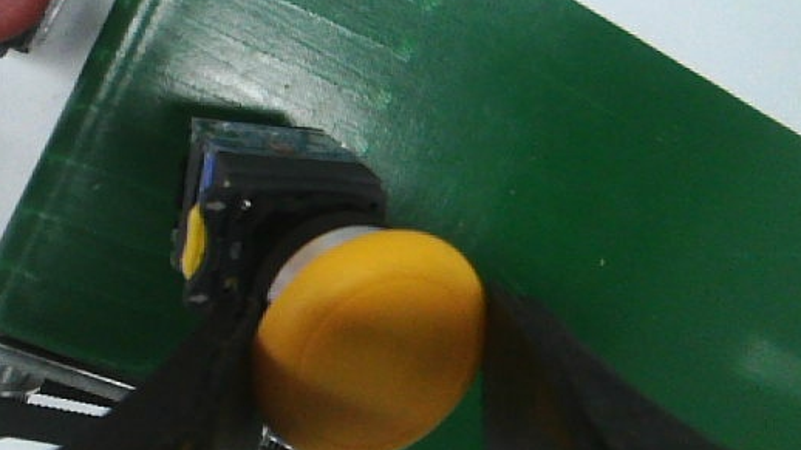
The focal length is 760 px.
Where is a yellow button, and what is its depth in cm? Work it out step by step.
Position in the image: (370, 344)
Opposite edges: (280, 436), (460, 256)
Span in pixels = √((460 - 280)² + (436 - 256)²) = 255 px
Physical span ≈ 3.9 cm
Distance = focal length × physical span / span in pixels = 760 × 3.9 / 255 = 11.6 cm
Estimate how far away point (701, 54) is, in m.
0.315
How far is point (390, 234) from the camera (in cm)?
12.2
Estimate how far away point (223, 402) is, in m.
0.095
